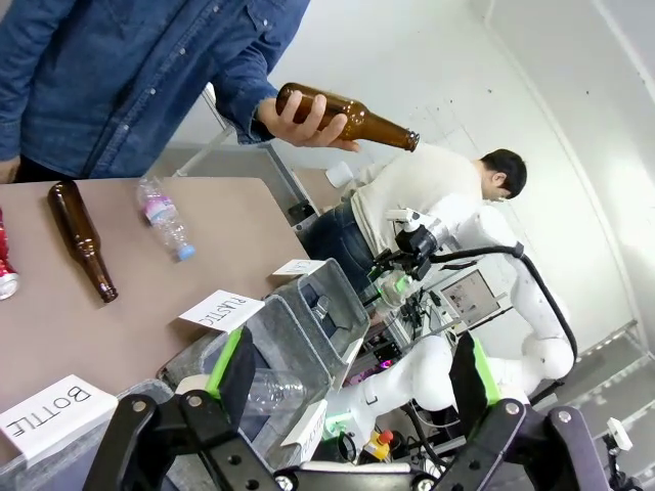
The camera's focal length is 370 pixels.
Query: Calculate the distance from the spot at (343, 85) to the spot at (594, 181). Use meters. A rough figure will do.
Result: Estimated: 2.54 meters.
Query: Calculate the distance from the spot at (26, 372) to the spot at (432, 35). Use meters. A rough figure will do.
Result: Estimated: 3.73 meters.
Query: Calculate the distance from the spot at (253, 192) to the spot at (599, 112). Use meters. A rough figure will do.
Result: Estimated: 2.72 meters.
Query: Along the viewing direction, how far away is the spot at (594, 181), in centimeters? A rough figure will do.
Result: About 270 centimeters from the camera.
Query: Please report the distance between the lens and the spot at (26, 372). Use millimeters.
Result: The depth is 321 millimeters.
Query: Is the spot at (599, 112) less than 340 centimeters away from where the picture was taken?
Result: Yes
